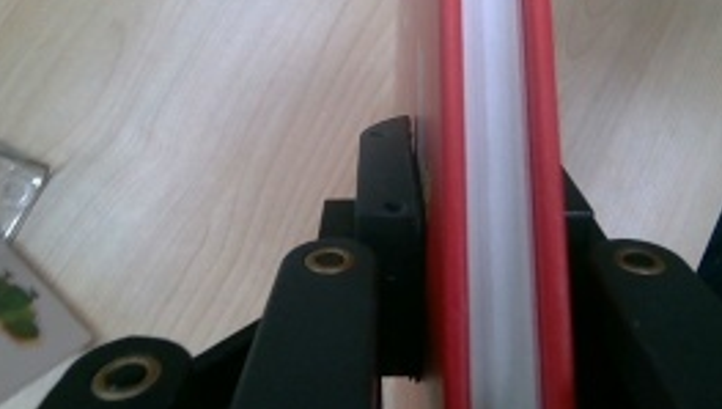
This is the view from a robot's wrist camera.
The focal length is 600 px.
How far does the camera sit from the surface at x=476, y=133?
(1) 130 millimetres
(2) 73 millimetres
2
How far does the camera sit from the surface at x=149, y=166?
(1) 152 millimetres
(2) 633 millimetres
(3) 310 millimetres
3
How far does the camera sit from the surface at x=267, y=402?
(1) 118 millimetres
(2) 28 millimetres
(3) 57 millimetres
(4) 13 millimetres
3
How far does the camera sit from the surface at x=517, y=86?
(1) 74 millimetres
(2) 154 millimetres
1
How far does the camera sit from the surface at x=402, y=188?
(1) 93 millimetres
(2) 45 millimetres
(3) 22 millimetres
1
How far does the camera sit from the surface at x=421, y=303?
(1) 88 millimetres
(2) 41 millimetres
1
